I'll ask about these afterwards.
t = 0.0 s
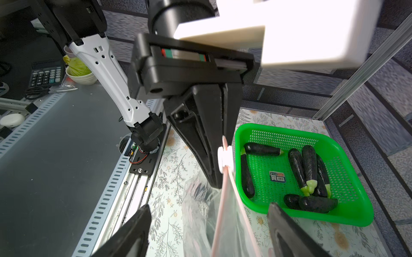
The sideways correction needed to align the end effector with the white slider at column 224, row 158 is 12 millimetres right.
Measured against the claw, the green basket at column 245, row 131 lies right.
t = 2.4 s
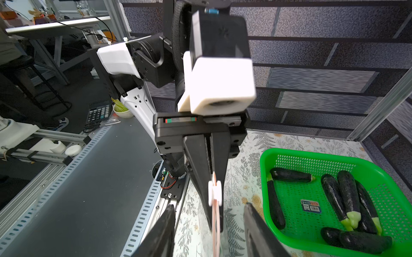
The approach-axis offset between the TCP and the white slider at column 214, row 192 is 26 millimetres.
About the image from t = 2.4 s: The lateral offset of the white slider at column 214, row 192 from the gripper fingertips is 5 millimetres right.
